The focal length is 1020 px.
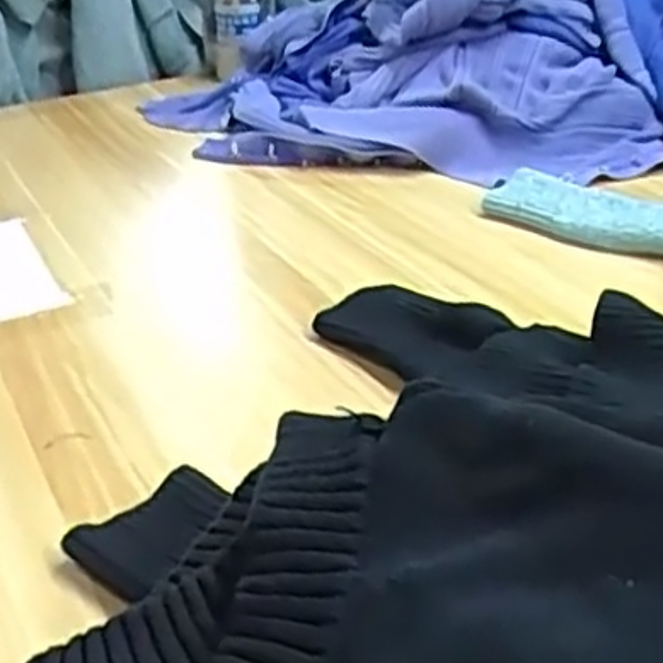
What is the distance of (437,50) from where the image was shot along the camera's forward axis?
1004 millimetres

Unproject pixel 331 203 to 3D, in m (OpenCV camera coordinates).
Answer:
(0.000, -0.113, 0.900)

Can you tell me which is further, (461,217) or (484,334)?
(461,217)

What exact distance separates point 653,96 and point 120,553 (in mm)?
736

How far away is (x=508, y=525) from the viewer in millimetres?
336

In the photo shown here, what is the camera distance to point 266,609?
32.8 centimetres

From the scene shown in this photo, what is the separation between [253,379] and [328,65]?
0.547m

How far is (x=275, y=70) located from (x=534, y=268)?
0.529m

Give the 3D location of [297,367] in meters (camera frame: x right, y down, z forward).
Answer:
(-0.022, 0.023, 0.656)

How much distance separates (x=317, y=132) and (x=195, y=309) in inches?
11.94

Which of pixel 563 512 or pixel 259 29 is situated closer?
pixel 563 512

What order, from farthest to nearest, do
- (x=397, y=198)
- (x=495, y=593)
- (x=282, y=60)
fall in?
(x=282, y=60)
(x=397, y=198)
(x=495, y=593)

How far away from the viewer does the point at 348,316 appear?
0.680m

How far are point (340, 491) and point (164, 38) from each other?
1.092m

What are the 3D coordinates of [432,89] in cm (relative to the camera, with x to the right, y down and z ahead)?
(9.6, -23.1, 96.9)

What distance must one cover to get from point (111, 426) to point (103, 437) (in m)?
0.011

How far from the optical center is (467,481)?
1.159ft

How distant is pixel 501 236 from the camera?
2.719ft

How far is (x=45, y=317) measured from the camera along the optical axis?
0.728 metres

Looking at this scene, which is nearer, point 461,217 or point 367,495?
point 367,495

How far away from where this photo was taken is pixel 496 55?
987 millimetres

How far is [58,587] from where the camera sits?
489mm

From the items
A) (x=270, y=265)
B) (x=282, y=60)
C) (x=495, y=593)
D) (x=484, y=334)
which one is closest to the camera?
(x=495, y=593)
